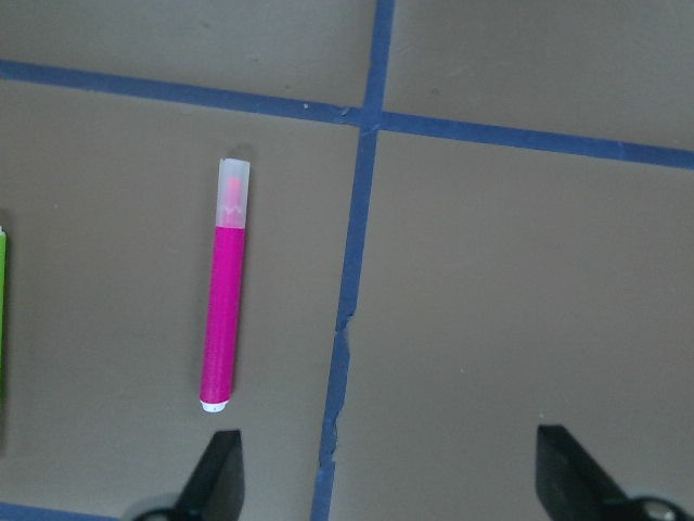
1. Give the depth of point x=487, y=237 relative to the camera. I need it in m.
0.274 m or so.
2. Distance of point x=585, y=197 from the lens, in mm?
Somewhere near 274 mm.
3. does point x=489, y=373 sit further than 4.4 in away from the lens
Yes.
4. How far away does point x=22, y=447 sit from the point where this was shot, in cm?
Approximately 27.8 cm.
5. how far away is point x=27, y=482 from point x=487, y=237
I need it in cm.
My estimate is 28.8 cm.
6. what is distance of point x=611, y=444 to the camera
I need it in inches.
Its depth is about 11.1 in.
